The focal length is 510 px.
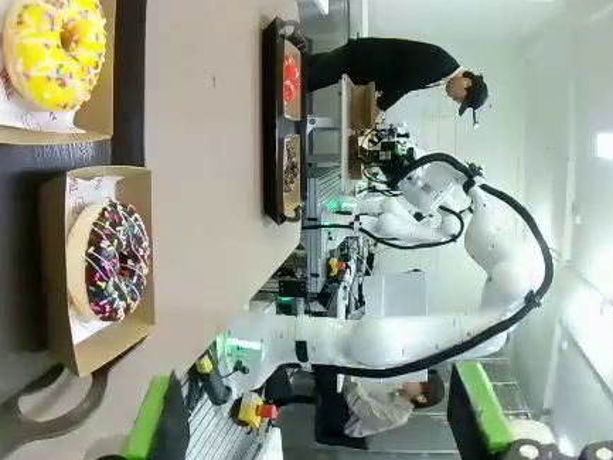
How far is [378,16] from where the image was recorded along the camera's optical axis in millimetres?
3719

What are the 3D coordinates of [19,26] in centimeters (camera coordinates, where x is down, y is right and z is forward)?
(-11.8, -17.2, 25.4)

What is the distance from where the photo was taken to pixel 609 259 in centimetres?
290.8

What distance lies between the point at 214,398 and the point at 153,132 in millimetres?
673

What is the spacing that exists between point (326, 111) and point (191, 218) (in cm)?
215.8

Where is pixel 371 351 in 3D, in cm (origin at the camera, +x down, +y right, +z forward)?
(25.6, 13.5, 105.1)

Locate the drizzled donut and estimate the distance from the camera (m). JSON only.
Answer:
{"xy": [106, 261], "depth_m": 0.353}

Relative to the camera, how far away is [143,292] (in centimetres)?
43.6

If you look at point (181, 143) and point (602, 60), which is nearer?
point (181, 143)

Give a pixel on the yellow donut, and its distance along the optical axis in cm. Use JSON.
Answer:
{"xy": [54, 38], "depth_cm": 27.7}

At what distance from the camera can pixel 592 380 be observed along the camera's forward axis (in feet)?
10.40

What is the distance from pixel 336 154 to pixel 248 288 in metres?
1.87

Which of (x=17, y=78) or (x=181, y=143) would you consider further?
(x=181, y=143)

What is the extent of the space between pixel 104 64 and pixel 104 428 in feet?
1.00

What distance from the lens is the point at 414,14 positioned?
12.006 feet

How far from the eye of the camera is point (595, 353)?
3.12 meters

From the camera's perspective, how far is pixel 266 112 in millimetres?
891

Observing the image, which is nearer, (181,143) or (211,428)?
(181,143)

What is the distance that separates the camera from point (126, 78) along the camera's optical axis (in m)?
0.41
